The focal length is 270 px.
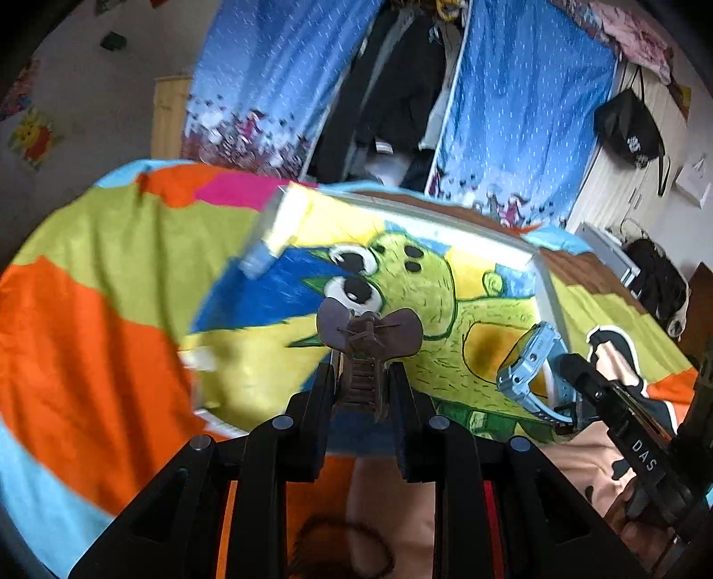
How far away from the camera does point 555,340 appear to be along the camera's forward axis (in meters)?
0.148

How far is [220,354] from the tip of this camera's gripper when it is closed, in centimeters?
11.6

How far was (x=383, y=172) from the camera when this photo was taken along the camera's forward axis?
109.0 cm

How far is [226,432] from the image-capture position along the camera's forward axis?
6.77 inches

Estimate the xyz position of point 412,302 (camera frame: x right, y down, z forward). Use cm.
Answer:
(5.4, 0.2, 26.9)

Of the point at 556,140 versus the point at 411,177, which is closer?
the point at 556,140

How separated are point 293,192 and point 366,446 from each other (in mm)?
243

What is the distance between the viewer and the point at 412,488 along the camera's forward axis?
0.187 meters

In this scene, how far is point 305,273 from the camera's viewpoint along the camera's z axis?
0.257m

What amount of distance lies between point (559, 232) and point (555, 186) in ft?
1.248

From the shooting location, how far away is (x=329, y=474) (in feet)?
0.594

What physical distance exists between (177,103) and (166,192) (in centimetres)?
108.4

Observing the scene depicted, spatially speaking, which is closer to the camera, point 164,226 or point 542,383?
point 542,383

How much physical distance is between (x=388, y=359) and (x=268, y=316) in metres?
0.142

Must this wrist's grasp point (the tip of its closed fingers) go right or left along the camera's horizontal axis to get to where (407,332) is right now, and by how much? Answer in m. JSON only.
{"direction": "right", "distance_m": 0.025}

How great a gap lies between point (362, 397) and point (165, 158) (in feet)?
5.130

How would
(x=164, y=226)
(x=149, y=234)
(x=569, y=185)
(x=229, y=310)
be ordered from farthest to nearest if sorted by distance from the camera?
(x=569, y=185) > (x=164, y=226) > (x=149, y=234) > (x=229, y=310)

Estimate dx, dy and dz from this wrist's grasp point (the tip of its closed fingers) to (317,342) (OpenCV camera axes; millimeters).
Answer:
(-34, 1, 99)

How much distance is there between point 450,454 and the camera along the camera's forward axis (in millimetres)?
64

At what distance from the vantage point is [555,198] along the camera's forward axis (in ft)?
2.684

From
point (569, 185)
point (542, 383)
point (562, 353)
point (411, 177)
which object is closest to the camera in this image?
point (562, 353)

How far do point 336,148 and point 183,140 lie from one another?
63.0 centimetres

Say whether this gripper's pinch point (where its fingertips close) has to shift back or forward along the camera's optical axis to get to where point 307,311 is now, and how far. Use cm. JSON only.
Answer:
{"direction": "forward", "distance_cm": 11.0}

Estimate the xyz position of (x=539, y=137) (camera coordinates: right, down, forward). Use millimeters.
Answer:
(684, -613, 722)

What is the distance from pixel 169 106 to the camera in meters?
0.853

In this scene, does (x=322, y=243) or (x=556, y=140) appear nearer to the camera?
(x=322, y=243)

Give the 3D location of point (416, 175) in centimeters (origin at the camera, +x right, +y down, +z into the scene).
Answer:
(25.6, -54.8, 109.3)
